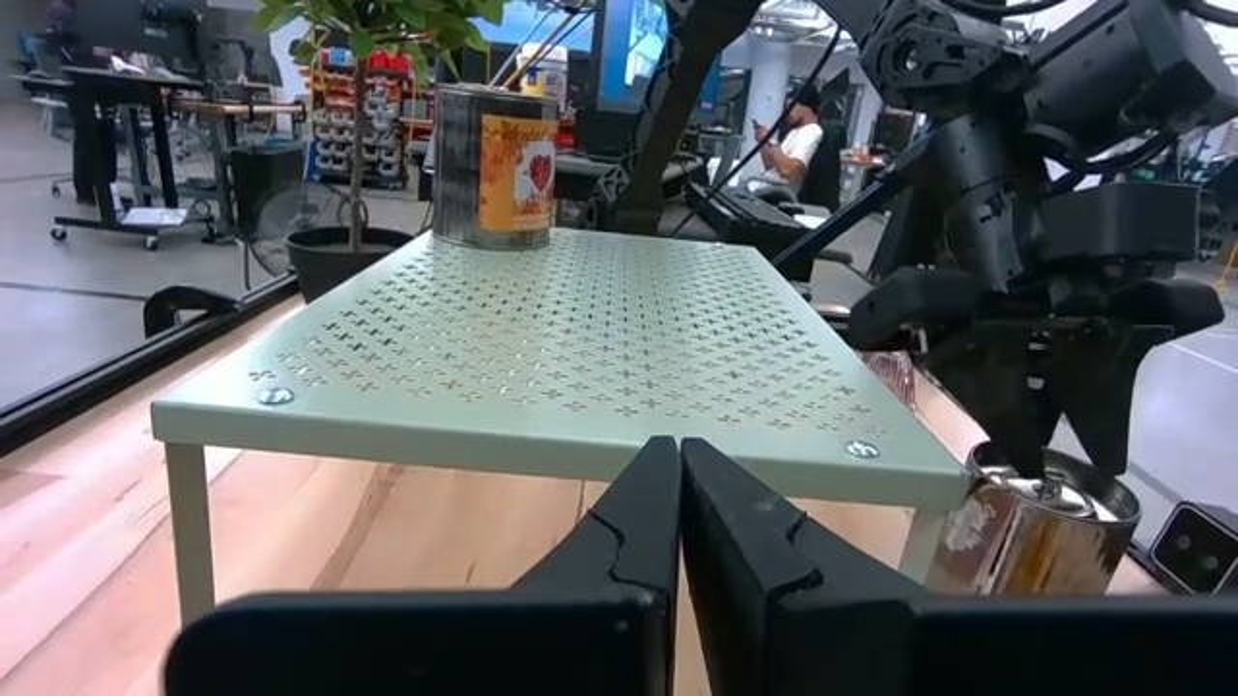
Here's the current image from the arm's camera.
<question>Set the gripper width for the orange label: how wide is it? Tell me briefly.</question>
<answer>About 46 millimeters across.</answer>
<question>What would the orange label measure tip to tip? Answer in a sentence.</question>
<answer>It measures roughly 66 millimeters.</answer>
